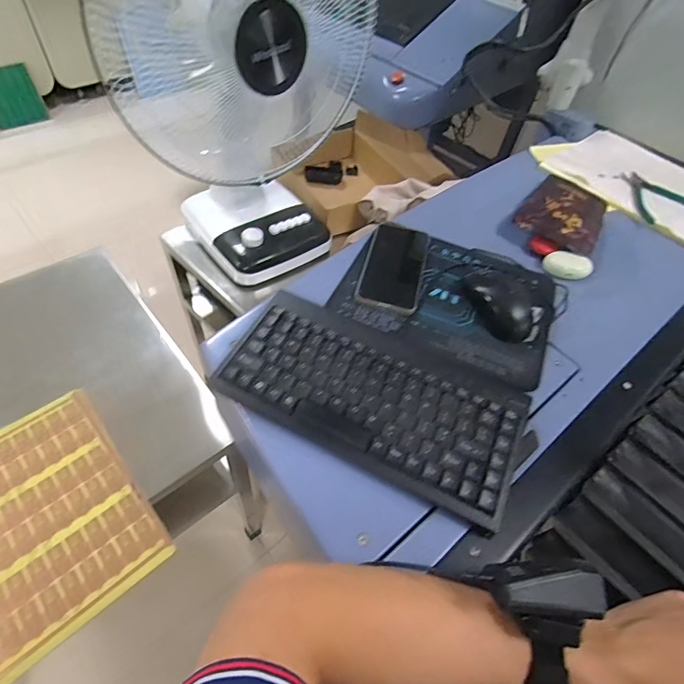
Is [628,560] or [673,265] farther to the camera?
[673,265]

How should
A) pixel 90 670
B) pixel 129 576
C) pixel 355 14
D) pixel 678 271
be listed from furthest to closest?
pixel 90 670 > pixel 355 14 > pixel 678 271 > pixel 129 576

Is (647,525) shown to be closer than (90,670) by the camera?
Yes

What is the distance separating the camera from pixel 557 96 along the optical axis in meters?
0.818

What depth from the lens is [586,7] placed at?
0.759 metres

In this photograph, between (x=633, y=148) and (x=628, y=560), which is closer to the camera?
(x=628, y=560)

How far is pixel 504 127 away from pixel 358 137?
46.29 inches

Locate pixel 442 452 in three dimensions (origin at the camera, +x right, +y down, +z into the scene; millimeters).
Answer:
(91, 101, 379)

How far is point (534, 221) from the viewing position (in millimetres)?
644

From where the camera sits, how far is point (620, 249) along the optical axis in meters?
0.625

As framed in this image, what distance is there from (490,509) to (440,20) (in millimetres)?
1526

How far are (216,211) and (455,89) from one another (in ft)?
2.749

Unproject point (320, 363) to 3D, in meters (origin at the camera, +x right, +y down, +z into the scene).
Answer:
(-0.023, 0.023, 0.423)

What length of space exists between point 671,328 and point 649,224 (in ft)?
0.775

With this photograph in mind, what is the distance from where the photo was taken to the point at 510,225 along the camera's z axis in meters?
0.652

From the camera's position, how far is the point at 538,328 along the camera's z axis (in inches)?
19.90

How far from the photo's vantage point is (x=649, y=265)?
1.945 ft

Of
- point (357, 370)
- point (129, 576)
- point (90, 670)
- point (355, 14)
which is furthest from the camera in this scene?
point (90, 670)

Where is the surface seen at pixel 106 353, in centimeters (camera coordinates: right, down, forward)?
(-43.8, 2.3, 73.9)

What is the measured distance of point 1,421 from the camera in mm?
666

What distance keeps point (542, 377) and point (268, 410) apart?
0.992ft

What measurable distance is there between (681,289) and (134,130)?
819 millimetres

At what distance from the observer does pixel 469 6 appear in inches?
51.72
